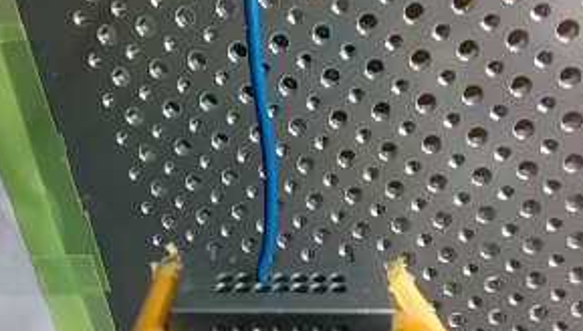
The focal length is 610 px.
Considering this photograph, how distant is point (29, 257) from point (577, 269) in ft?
0.98

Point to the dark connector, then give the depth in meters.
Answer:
(283, 317), 0.109 meters

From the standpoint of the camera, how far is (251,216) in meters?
0.32

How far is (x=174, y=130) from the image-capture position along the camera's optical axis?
0.30 meters

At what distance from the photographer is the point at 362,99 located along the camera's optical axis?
11.26 inches

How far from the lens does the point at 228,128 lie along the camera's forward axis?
0.30 metres

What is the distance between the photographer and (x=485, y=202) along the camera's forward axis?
0.974ft

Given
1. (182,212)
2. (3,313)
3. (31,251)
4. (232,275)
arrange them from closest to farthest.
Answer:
1. (232,275)
2. (182,212)
3. (31,251)
4. (3,313)

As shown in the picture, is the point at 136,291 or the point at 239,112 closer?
the point at 239,112

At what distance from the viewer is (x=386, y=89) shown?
28.3 centimetres

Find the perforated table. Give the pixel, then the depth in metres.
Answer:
(493, 146), 0.286 metres

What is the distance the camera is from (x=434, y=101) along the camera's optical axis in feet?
0.93

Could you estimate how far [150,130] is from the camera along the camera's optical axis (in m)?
0.30

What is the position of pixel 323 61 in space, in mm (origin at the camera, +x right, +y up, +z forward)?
(15, 47, 281)

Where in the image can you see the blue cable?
(263, 146)

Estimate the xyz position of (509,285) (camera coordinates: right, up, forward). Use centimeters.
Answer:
(11.1, -6.1, 31.1)

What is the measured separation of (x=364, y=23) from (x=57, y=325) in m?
0.25

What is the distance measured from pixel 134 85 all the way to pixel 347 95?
0.341 feet

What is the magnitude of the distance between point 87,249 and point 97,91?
9.4 cm

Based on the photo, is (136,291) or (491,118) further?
(136,291)
